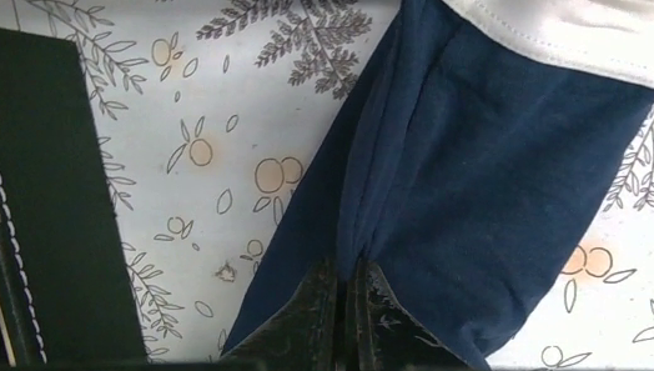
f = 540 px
Q1. Compare the depth of the navy blue underwear @ (488,150) and point (51,91); which is closer to the camera?
A1. the navy blue underwear @ (488,150)

Q2. Need the farther of point (260,272) and point (442,356) from the camera.
A2. point (260,272)

Q3. Is the camera more than 0.1 meters away from point (378,347)?
A3. nope

Q4. Check whether the distance from the camera to point (124,179) is below 0.3 meters.
A4. yep

Q5. Work out how far point (76,121) is from the camera's viewpoint.
A5. around 0.175 meters

